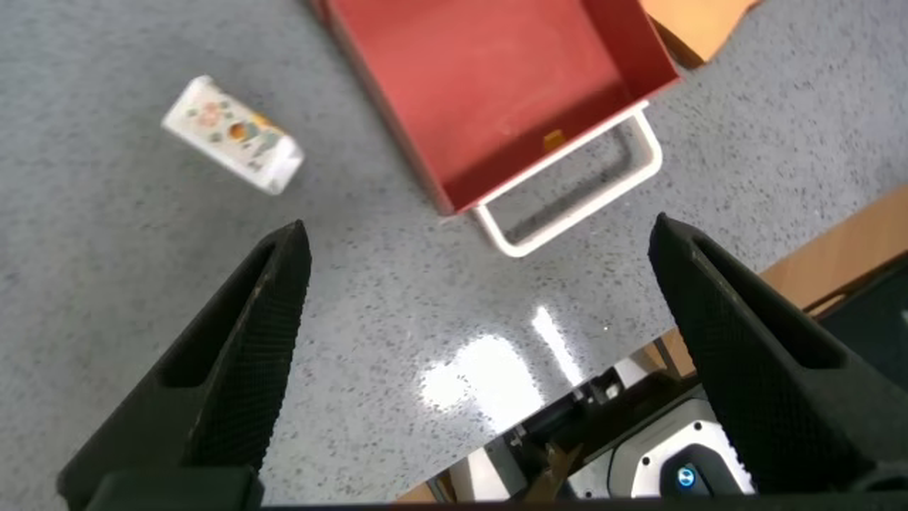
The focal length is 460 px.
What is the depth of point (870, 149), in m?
0.414
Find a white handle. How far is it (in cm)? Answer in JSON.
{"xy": [619, 186], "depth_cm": 34.7}
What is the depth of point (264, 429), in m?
0.091
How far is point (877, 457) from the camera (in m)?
0.062
